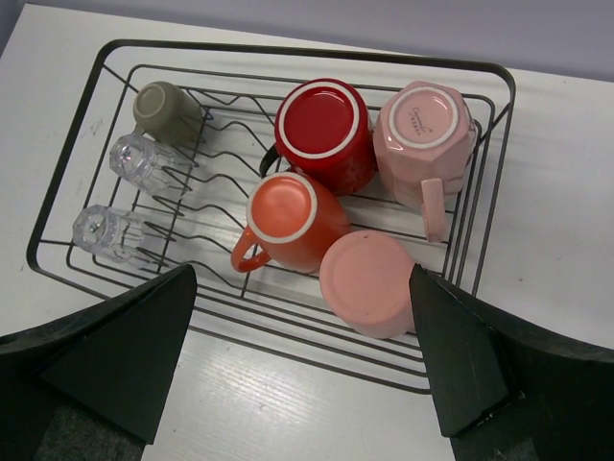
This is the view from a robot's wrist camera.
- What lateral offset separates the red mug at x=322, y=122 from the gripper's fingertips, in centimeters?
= 1.0 to the right
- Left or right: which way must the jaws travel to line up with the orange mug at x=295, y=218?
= left
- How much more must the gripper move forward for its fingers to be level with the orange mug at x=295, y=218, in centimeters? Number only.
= 10.9
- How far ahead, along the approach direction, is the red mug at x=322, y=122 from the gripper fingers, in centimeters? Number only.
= 19.0
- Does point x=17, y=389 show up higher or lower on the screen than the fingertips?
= Lower.
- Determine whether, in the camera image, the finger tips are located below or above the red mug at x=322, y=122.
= Below.
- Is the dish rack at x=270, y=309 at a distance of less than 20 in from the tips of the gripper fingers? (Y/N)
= Y.
